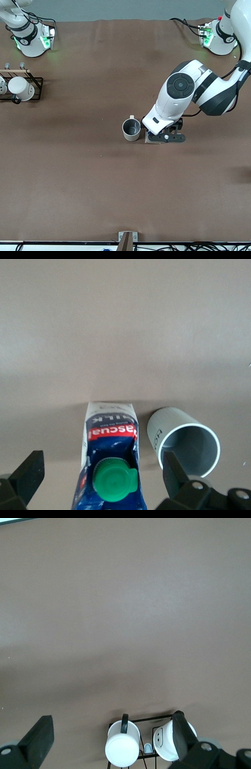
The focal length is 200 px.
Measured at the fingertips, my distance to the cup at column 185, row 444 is 224 millimeters.
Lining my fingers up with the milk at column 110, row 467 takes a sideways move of 5 millimeters to the right.
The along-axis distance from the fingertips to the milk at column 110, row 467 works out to 10 millimeters.
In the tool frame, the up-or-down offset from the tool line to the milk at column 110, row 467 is 9 millimeters down.
